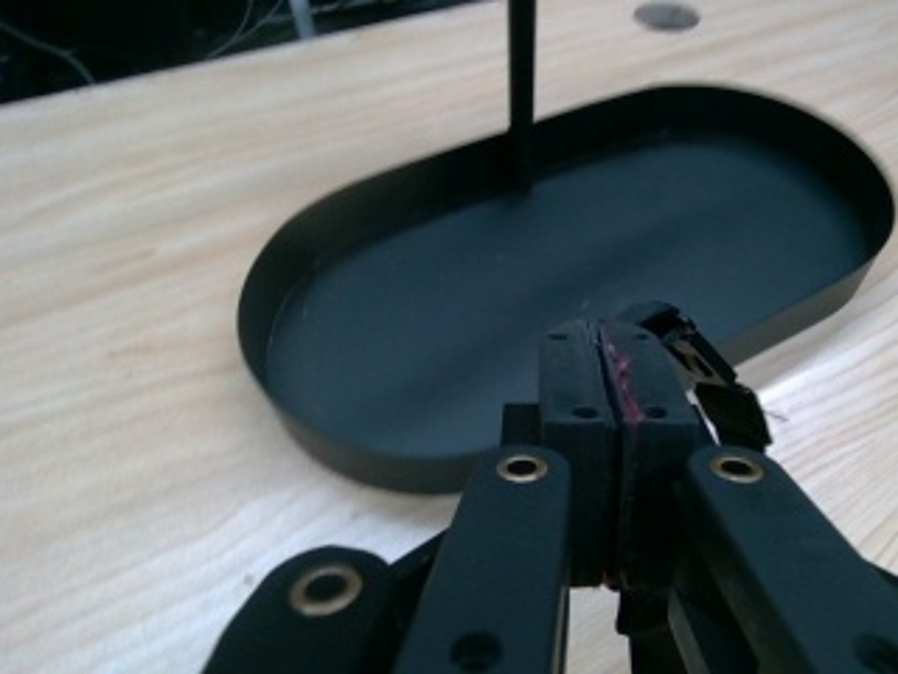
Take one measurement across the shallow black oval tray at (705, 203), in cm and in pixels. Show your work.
Real span ≈ 29.7 cm
Edge pixels: (269, 397), (842, 138)
Apparent span = √((842 - 269)² + (397 - 138)²) = 629 px
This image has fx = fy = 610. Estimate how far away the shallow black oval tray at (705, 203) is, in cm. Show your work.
Distance = focal length · real span / apparent span = 610 · 29.7 / 629 = 28.8 cm
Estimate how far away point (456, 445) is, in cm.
22.5
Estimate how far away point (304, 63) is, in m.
0.405
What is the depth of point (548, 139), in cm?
31.8
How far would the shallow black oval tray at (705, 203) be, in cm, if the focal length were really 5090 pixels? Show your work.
Distance = focal length · real span / apparent span = 5090 · 29.7 / 629 = 240.3 cm
